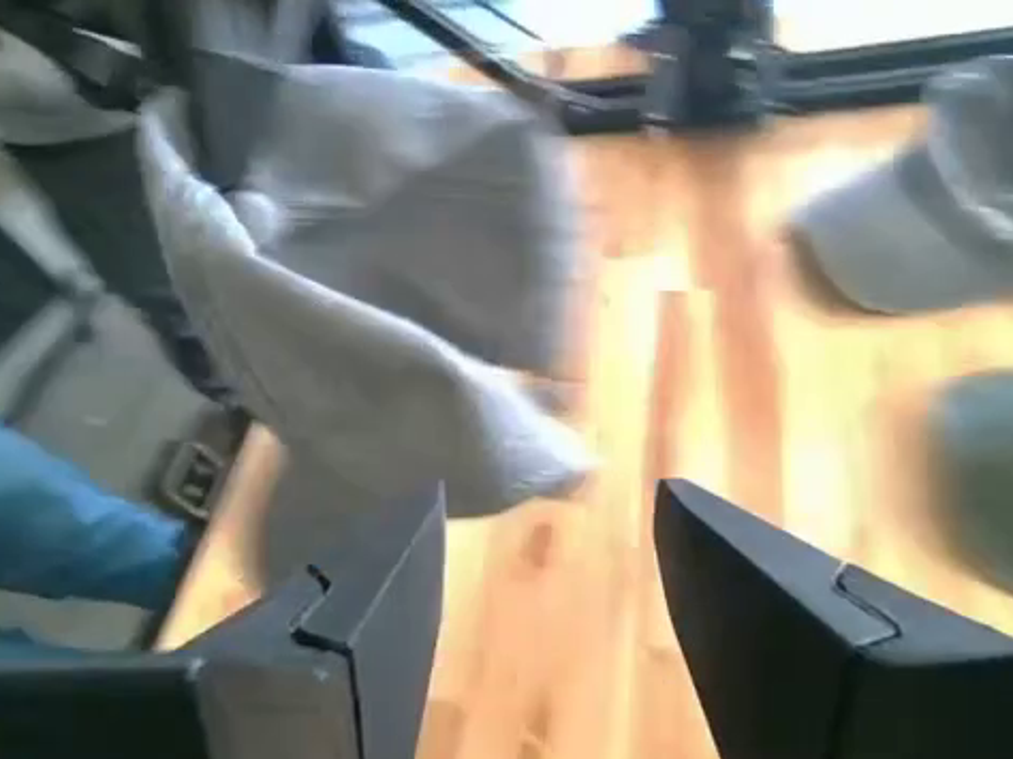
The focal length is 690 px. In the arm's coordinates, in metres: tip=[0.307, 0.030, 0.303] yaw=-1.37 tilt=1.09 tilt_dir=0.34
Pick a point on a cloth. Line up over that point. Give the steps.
Cloth: pixel (390, 234)
Spot straight below the gripper: below the image
Gap right in the image ~ -0.052 m
Gap up in the image ~ 0.118 m
Image right, in the arm's axes = (cos(yaw), sin(yaw)) = (cos(-1.37), sin(-1.37)) = (0.199, -0.980)
Image up, in the arm's axes = (-sin(yaw), cos(yaw)) = (0.980, 0.199)
Move = gap right * image right + gap up * image up = -0.052 * (0.199, -0.980) + 0.118 * (0.980, 0.199) = (0.105, 0.074) m
Target = tip + move = (0.307, 0.030) + (0.105, 0.074) = (0.412, 0.104) m
Length of the move = sqrt(0.105**2 + 0.074**2) = 0.128 m
Already lined up (within 0.02 m)? 0.128 >= 0.02, so no
